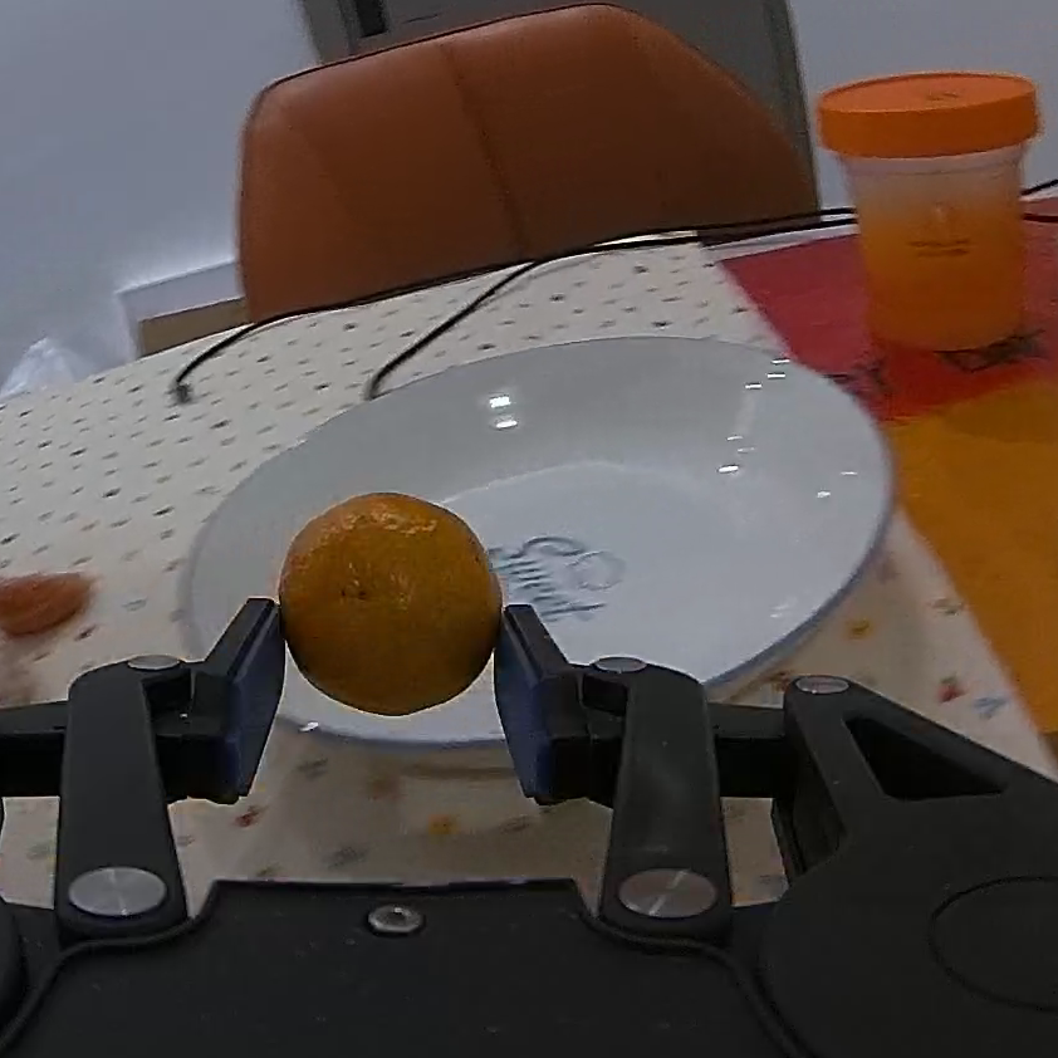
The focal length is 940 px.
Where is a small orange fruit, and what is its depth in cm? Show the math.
Position in the image: (385, 586)
Opposite edges: (350, 499), (426, 706)
Span in the image = √((426 - 350)² + (706 - 499)²) = 221 px
Real span ≈ 3.3 cm
Depth = focal length × real span / span in the image = 940 × 3.3 / 221 = 14.0 cm
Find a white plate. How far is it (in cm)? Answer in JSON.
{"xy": [679, 500], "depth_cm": 29.5}
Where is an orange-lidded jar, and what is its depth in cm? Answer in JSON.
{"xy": [930, 148], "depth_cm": 31.3}
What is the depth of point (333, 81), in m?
0.730
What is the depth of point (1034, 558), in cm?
22.7
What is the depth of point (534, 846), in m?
0.196
